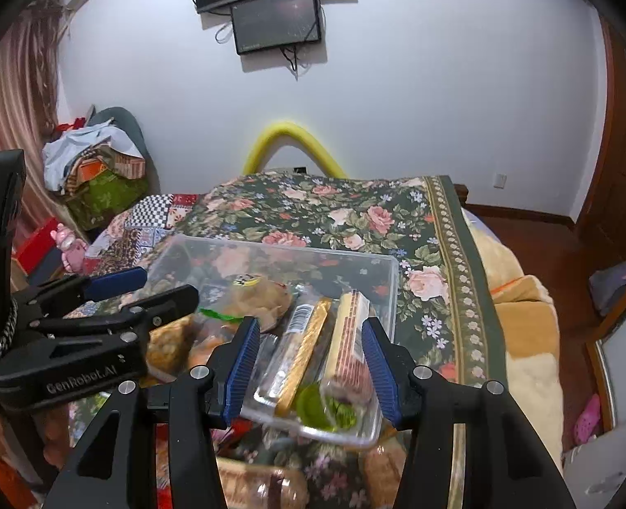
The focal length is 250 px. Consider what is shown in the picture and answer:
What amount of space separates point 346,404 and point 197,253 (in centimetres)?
23.2

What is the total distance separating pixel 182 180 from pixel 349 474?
5.365 feet

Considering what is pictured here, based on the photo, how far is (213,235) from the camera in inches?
14.69

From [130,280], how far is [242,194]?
37.8 centimetres

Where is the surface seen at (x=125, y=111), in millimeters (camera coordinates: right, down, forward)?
(-1117, -875, 1031)

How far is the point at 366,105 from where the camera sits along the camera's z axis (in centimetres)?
104.3

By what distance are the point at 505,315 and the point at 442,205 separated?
0.794 ft

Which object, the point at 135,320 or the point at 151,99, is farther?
the point at 151,99

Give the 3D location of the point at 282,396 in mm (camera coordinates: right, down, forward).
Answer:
(-23, 110, 174)

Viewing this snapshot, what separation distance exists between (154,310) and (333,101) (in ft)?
3.992

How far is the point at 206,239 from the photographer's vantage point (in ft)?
0.866

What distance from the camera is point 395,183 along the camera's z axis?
20.25 inches

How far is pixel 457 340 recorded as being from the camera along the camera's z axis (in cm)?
21.7

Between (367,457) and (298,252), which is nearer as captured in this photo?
(367,457)

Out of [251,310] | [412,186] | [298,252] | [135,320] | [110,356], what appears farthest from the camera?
[412,186]

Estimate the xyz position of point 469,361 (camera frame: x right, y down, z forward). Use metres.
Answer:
(0.150, 0.100, 0.194)

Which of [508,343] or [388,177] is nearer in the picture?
[508,343]

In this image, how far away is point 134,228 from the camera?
29.83 inches

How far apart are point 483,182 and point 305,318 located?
1484mm

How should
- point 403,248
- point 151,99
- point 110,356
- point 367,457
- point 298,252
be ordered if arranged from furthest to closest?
point 151,99 → point 403,248 → point 298,252 → point 367,457 → point 110,356

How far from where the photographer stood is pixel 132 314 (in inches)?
3.74

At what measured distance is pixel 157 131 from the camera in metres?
1.167

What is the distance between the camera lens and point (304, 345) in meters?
0.205
